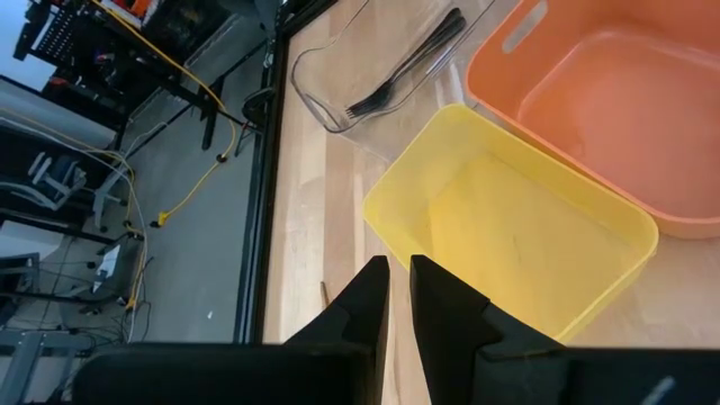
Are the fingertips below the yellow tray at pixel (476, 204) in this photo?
Yes.

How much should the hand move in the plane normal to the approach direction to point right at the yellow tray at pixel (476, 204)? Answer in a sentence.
You'd move 9.3 cm right and 5.6 cm down.

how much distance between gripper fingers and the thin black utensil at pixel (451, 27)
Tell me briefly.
40.9 cm.

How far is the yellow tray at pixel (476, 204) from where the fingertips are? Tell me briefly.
Approximately 24.4 cm.

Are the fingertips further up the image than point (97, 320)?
Yes.

